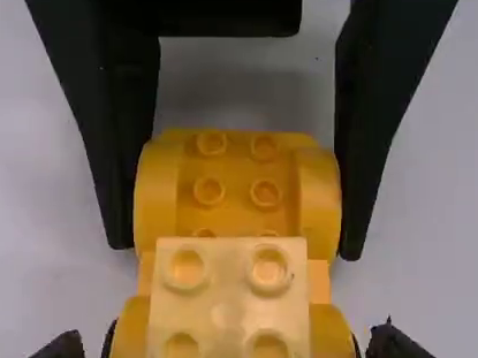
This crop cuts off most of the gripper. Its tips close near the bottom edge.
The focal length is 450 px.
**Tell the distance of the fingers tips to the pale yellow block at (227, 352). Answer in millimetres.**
Around 4 millimetres to the pale yellow block at (227, 352).

